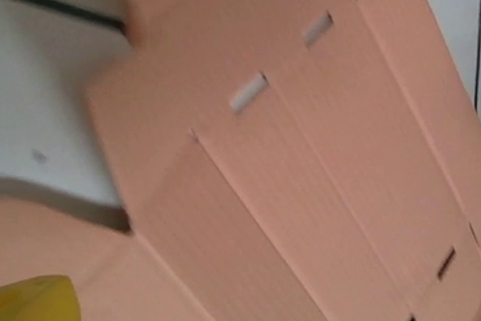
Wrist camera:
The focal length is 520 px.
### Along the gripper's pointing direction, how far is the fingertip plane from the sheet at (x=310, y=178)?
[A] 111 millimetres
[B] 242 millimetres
A

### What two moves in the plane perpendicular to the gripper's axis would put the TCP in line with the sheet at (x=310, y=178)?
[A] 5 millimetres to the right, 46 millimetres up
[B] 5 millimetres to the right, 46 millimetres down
B

